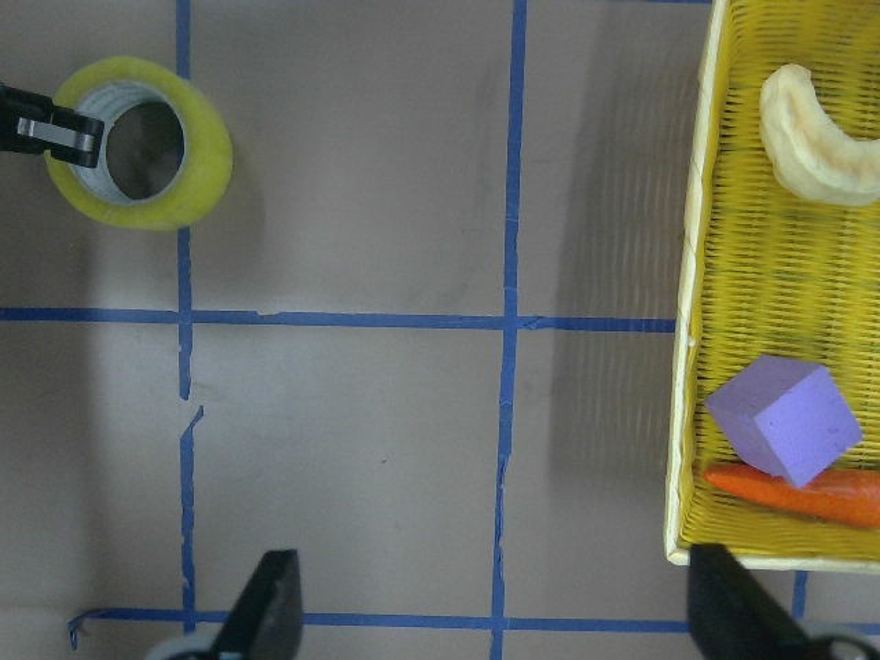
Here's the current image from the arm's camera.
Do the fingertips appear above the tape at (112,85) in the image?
No.
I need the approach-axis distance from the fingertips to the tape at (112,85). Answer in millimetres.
Looks like 278 mm.
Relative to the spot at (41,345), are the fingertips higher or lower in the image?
In the image, the fingertips appear lower than the spot at (41,345).
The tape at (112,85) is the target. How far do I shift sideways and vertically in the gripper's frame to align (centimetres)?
Move 23.3 cm left and 19.2 cm up.
